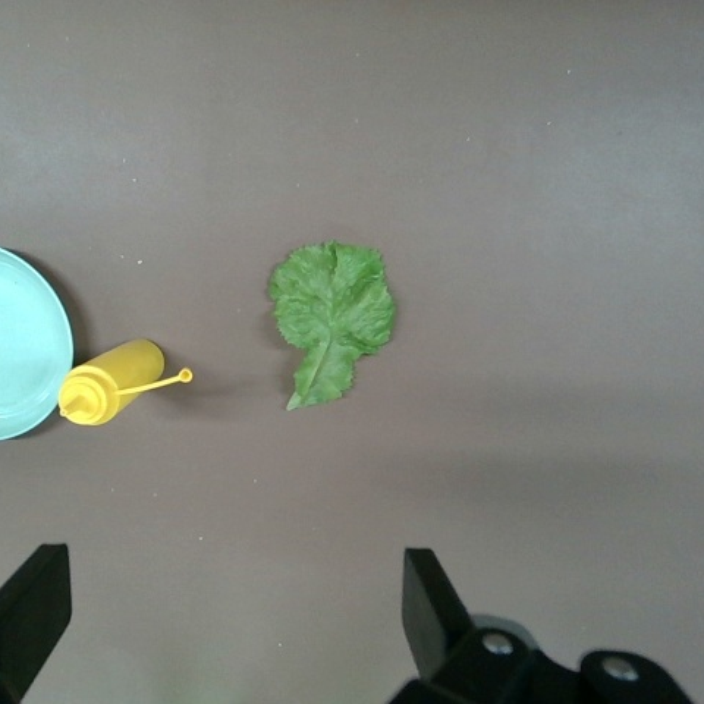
### Euclidean distance, fingertips → the yellow squeeze bottle @ <104, 385>?
A: 11.6 in
B: 23.2 in
A

### Euclidean distance, fingertips → the leaf @ <336, 308>?
A: 23.4 in
B: 15.5 in
C: 35.3 in
D: 53.3 in
B

